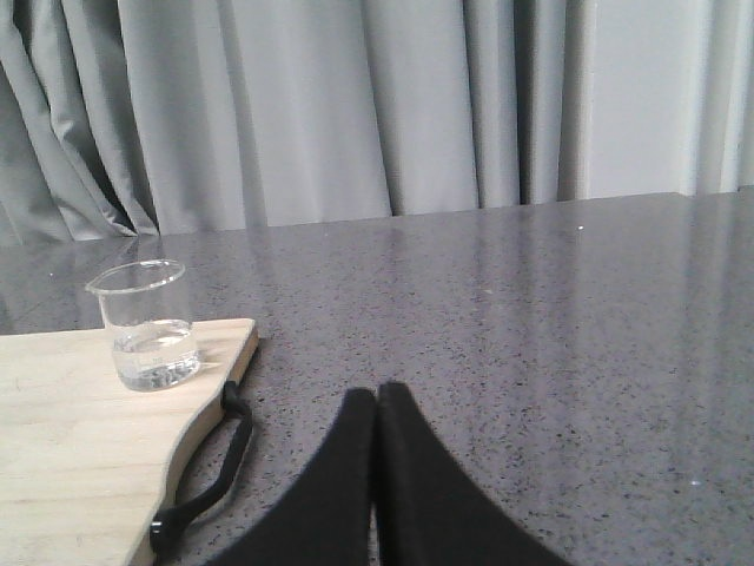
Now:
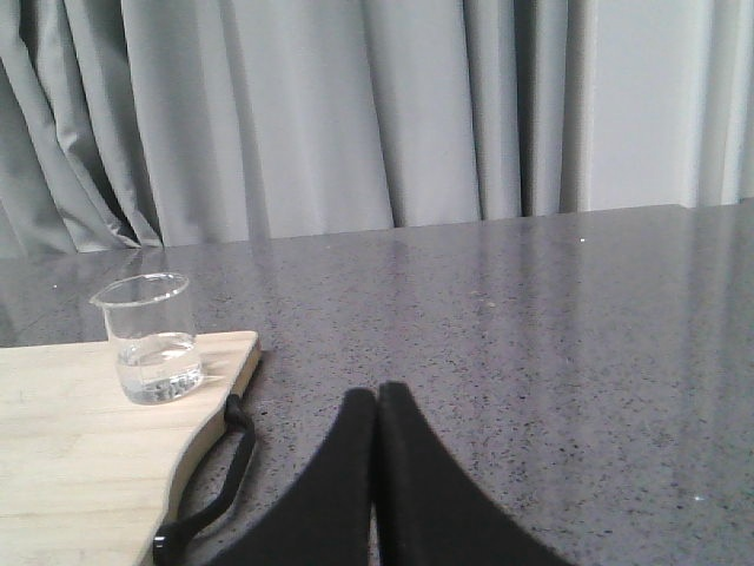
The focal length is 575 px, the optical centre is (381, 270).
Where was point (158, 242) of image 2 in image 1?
[154, 230]
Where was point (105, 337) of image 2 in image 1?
[101, 325]
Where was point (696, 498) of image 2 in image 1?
[693, 482]
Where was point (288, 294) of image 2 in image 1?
[285, 282]
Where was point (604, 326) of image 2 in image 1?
[602, 313]
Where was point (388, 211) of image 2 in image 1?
[385, 200]
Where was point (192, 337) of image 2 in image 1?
[189, 324]
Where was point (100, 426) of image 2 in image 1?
[97, 412]
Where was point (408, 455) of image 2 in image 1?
on the gripper
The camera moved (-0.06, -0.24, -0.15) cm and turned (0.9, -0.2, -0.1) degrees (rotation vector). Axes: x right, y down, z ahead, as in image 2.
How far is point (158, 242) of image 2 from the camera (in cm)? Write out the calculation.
In image 1: (154, 230)
Lens distortion: small
Corrected for the turn = (154, 230) rotated by (-0.9, 0.2, 0.1) degrees = (157, 239)
Disparity in y = 239 - 242 = -3 px, too small to triangulate
Depth by eye ~ 73.6 cm
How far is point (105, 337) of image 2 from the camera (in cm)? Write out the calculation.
In image 1: (101, 325)
Lens distortion: small
Corrected for the turn = (101, 325) rotated by (-0.9, 0.2, 0.1) degrees = (103, 334)
Disparity in y = 334 - 337 = -3 px, too small to triangulate
Depth by eye ~ 46.4 cm
